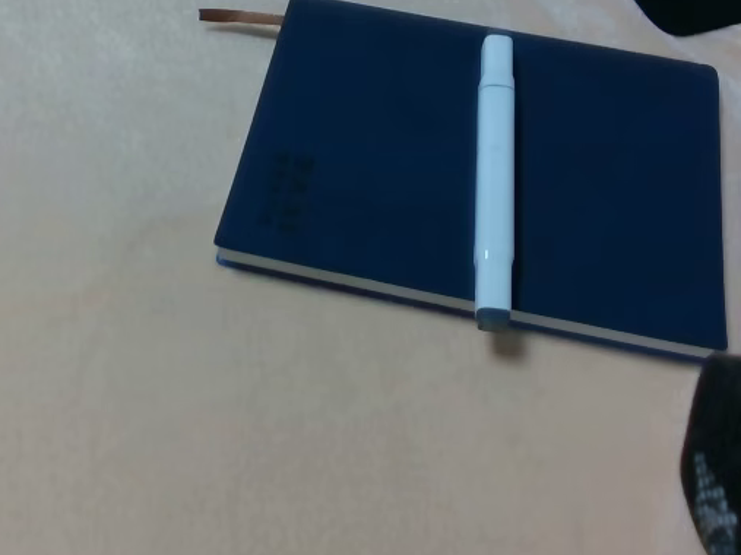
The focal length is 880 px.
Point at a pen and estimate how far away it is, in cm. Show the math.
Position in the image: (493, 175)
Opposite edges: (475, 182), (513, 182)
Span in pixels = 513 - 475 = 38 px
Real span ≈ 1.6 cm
Depth = focal length * real span / span in pixels = 880 * 1.6 / 38 = 37.1 cm
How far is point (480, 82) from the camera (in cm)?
41.7
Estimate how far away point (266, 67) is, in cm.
43.8
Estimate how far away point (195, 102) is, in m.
0.426
